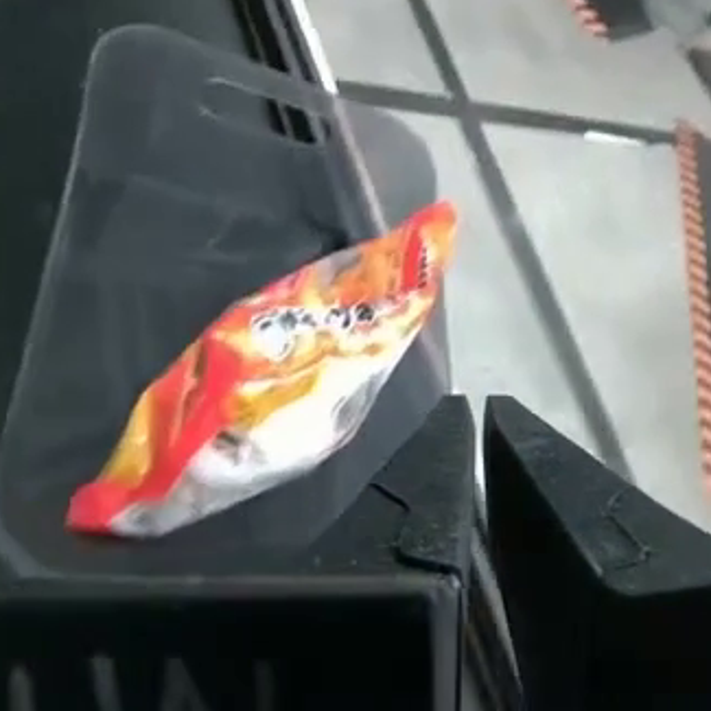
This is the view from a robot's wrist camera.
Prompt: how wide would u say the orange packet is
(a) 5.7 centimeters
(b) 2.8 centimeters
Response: (a)

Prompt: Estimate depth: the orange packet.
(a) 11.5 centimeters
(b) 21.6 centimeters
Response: (b)

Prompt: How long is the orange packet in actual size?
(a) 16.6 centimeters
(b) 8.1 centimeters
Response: (a)

